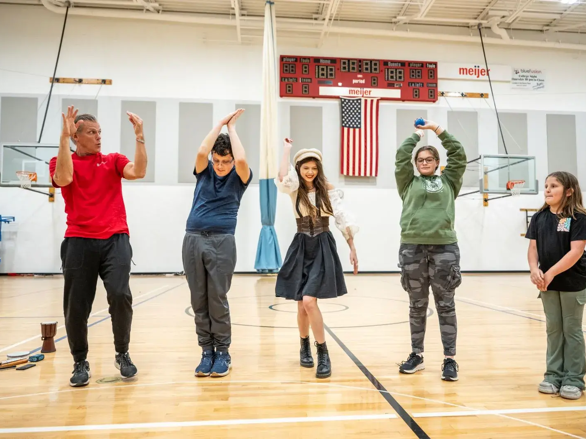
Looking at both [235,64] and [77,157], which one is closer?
[77,157]

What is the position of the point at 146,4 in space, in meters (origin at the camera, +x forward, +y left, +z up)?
(10.46, 3.48, 5.12)

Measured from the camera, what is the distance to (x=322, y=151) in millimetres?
11062

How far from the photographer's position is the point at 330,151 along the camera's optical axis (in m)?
11.3

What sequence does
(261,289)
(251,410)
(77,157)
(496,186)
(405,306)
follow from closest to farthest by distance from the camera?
(251,410) → (77,157) → (405,306) → (261,289) → (496,186)

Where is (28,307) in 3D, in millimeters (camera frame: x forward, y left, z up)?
(5446, 3268, -1083)

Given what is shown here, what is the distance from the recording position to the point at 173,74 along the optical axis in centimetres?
1101

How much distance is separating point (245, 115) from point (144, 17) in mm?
3383

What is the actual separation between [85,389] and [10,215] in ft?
32.3

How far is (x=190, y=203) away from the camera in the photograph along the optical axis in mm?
10930

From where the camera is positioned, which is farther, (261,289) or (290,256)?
(261,289)

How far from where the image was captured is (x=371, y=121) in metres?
11.1

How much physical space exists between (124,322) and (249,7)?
10.3 metres

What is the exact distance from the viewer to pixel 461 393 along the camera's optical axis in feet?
7.59

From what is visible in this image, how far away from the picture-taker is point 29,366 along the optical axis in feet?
9.24

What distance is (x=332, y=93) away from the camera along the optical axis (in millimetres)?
11238

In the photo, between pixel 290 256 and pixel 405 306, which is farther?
pixel 405 306

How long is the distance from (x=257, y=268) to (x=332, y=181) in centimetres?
304

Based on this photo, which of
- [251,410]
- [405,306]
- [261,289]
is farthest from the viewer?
[261,289]

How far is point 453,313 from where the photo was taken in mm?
2643

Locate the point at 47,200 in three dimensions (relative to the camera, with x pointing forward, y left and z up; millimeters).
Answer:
(10587, 5892, 446)

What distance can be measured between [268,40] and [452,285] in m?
8.80

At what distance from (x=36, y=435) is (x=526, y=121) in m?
12.7
